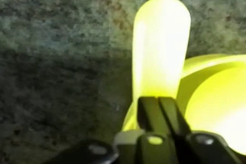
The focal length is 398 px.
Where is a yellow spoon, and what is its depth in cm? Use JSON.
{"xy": [162, 41], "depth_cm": 16.2}
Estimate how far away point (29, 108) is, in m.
0.228
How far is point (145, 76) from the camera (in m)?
0.166
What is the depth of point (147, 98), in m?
0.163
